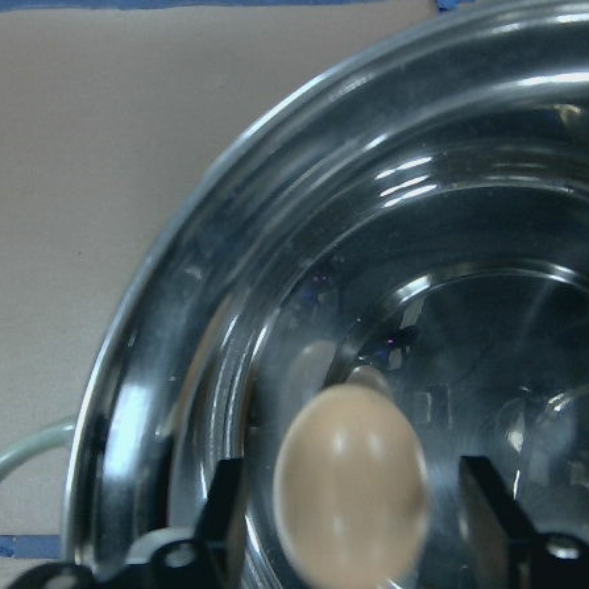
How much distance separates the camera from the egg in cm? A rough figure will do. 15 centimetres.
